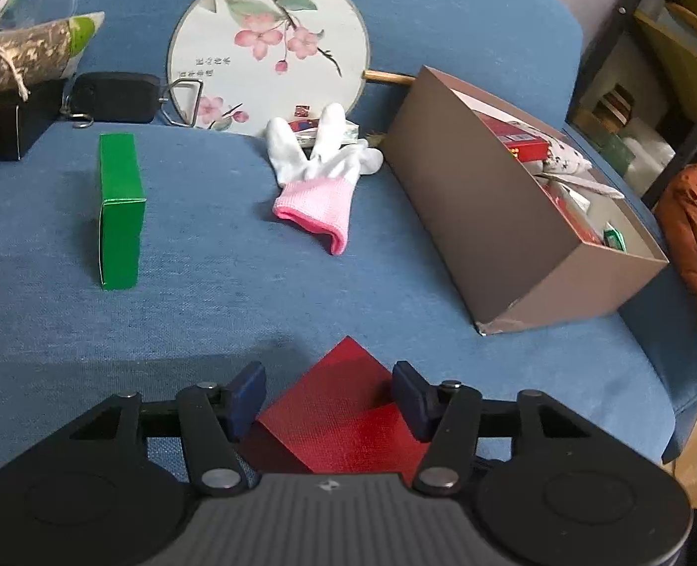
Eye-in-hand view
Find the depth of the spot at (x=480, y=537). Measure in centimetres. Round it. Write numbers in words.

Four centimetres.

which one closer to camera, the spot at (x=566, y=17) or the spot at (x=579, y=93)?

The spot at (x=566, y=17).

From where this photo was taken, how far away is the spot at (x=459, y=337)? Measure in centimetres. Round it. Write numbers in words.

Twenty-seven centimetres.

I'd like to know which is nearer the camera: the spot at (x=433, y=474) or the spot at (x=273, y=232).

The spot at (x=433, y=474).

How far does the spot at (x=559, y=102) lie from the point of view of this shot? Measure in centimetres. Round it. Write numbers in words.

Forty-eight centimetres.

